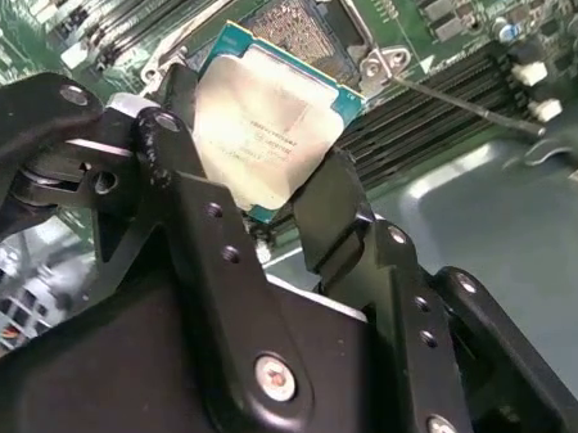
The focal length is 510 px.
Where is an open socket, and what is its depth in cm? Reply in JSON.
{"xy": [296, 19], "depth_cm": 21.3}
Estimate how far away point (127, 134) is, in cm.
11.2
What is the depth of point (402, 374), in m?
0.075
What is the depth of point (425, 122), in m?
0.238
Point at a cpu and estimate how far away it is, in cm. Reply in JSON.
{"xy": [261, 139], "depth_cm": 14.5}
